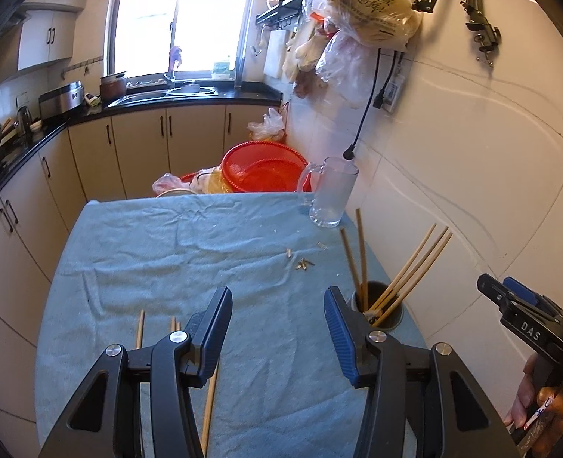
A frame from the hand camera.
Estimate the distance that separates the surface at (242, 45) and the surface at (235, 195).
about 156.4 centimeters
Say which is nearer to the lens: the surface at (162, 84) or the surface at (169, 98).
the surface at (169, 98)
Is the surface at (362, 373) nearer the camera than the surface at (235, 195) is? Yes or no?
yes
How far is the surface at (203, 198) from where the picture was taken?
about 53.8 centimeters
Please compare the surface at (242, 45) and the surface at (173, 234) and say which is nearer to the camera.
the surface at (173, 234)
